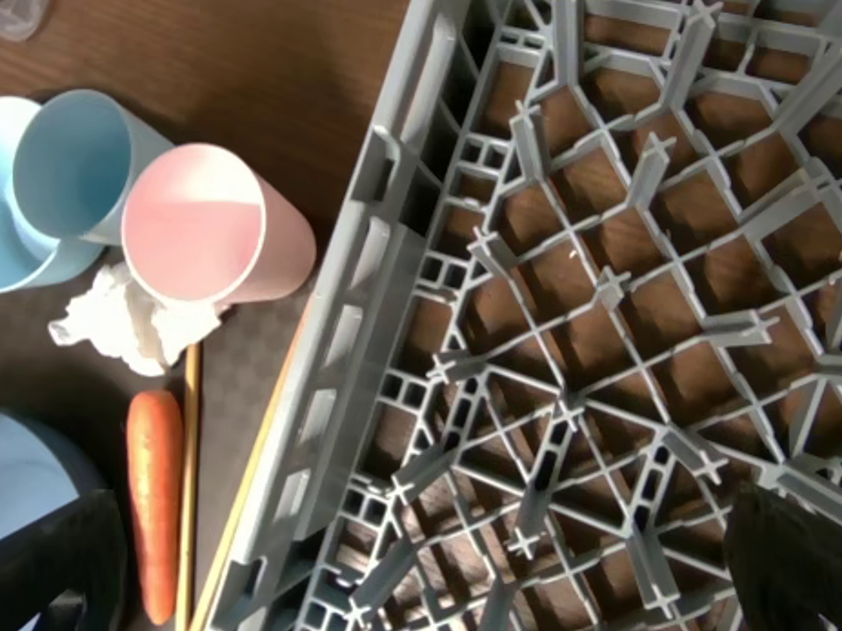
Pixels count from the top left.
Q: Ranked by vertical place in the image, with rank 1 nearest the top edge, which of the tissue at (139,331) or the pale pink cup at (217,235) has the lower-numbered rank?
A: the pale pink cup
Q: If one arm comes in from the left edge of the photo and another from the right, which arm is farther from the tissue at (139,331), left or right?
A: right
Q: In a NumPy image array indexed as img[row, col] with row 0 at the top, is the row index of the tissue at (139,331) smaller than that of the pale pink cup at (217,235)?
A: no
